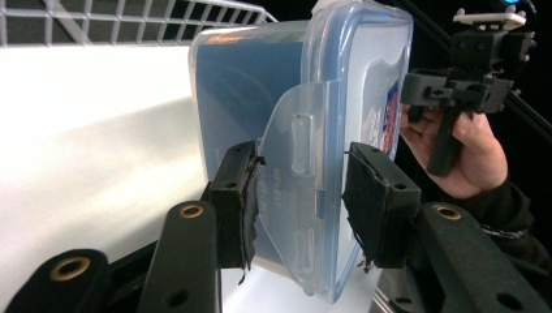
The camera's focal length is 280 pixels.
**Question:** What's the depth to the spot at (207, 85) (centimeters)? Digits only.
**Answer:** 16

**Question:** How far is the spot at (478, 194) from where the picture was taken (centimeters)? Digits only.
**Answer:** 33

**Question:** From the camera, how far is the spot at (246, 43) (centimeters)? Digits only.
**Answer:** 13

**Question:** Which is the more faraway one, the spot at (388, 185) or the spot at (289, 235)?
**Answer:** spot at (289, 235)

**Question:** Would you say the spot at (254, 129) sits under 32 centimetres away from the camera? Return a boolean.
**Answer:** true

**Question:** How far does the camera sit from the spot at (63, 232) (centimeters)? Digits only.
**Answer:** 30

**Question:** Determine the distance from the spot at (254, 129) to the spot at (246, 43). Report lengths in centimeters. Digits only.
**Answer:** 4

